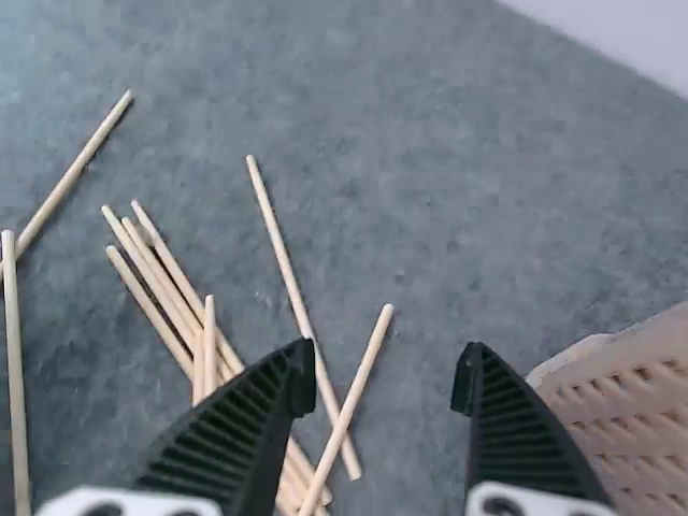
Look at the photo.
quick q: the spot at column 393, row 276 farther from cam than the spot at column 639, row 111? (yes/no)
No
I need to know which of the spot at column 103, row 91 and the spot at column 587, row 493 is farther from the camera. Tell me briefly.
Farther: the spot at column 103, row 91
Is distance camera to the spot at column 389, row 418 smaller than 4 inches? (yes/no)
No
